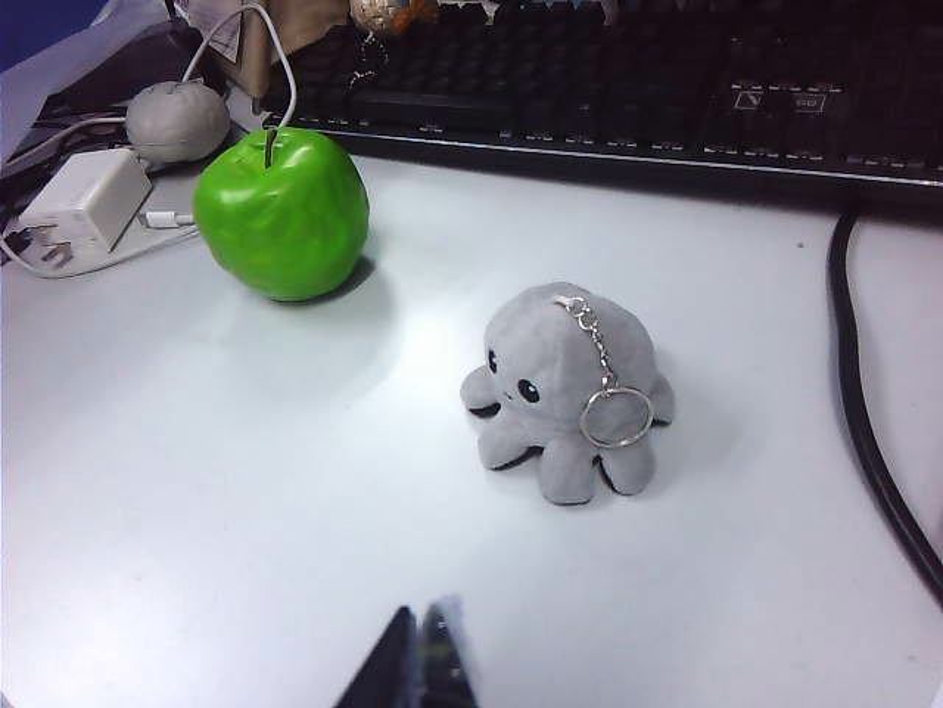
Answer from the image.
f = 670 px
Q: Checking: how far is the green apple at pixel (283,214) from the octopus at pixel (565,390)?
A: ~15.6 cm.
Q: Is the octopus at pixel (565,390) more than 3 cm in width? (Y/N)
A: Y.
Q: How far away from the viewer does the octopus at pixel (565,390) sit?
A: ~22.5 cm.
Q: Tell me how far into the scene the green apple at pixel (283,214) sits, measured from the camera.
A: ~29.9 cm.
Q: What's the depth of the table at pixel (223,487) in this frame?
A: ~27.2 cm.
